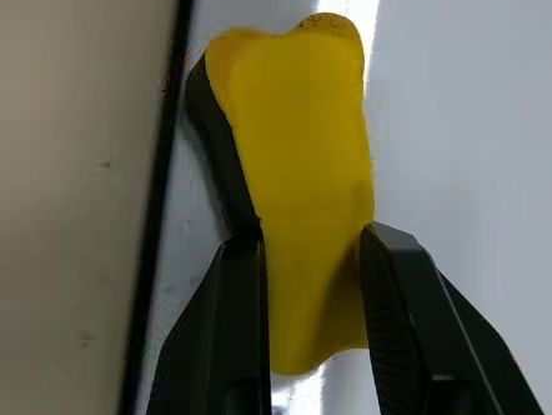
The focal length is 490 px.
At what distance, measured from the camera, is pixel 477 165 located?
134 millimetres

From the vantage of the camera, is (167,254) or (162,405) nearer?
(162,405)

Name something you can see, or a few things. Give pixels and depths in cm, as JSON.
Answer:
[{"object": "yellow eraser", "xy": [299, 169], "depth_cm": 9.2}]

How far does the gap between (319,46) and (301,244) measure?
3.8cm

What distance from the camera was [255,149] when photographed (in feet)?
0.302

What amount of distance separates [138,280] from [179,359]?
0.144ft

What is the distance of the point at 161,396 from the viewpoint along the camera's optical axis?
0.206ft

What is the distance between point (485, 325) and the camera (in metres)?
0.071

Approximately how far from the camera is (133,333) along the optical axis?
108mm

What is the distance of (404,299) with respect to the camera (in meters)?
0.072

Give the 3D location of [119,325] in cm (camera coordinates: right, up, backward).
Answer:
(-3.4, -2.6, -10.6)

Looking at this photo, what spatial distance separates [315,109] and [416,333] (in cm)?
4.5

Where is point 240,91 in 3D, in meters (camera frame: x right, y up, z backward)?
(-0.007, 0.021, -0.091)

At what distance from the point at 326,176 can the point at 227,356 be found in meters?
0.041

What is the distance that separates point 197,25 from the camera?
4.25 inches

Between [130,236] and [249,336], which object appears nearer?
[249,336]

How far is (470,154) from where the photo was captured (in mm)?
133
